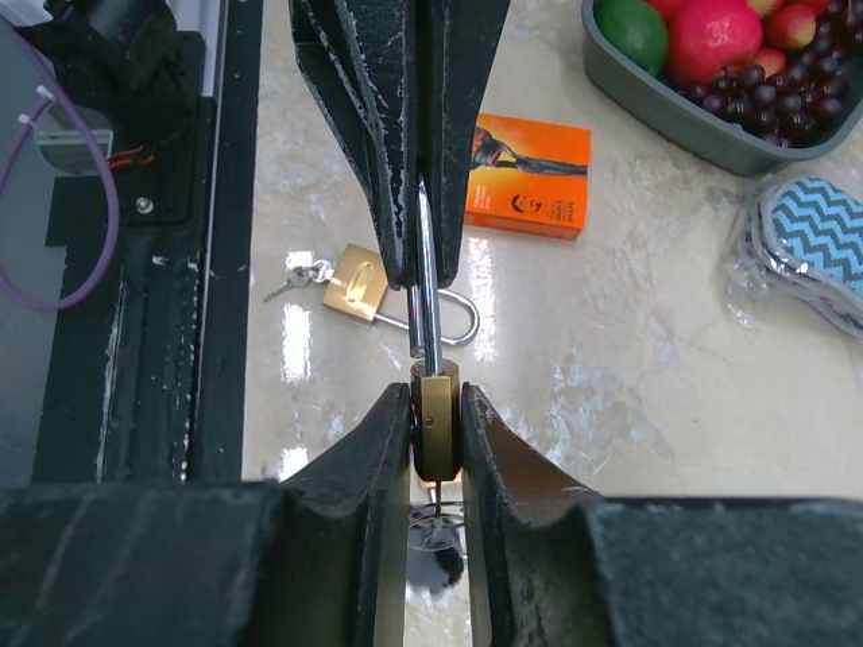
Operator: How far does the camera sit from the lock seen at <358, 286>, in millimeters? Number only.
Robot: 431
Operator: Can you estimate how wide the lock seen at <358, 286> actually is, in millimeters? Number only.
Robot: 45
